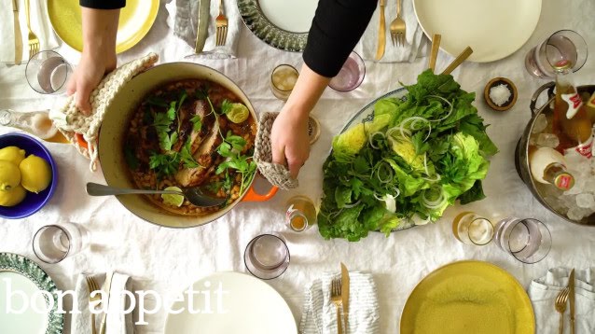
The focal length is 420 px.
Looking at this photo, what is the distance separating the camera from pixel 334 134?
1054 millimetres

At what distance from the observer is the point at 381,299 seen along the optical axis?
1.05 meters

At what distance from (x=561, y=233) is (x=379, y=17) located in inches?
28.3

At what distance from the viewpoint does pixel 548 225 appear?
1.06 meters

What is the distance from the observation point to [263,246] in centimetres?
105

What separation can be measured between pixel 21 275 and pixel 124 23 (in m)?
0.69

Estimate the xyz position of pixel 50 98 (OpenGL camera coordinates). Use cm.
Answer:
(-63, 18, -107)

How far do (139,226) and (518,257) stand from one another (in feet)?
3.12

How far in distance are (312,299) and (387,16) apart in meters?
0.73

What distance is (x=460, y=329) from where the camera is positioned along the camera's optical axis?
1055 mm

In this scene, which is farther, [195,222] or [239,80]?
[239,80]

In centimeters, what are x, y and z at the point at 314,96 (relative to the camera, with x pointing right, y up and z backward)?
(3, 13, -76)

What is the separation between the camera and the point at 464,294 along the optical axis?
1.05 meters

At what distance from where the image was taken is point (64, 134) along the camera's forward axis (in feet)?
2.95

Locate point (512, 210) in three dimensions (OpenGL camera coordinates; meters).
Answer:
(0.54, -0.11, -1.06)

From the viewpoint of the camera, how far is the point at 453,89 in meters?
0.94

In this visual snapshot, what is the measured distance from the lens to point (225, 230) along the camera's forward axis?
41.1 inches

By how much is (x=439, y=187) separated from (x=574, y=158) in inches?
13.0

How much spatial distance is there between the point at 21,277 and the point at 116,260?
0.24m
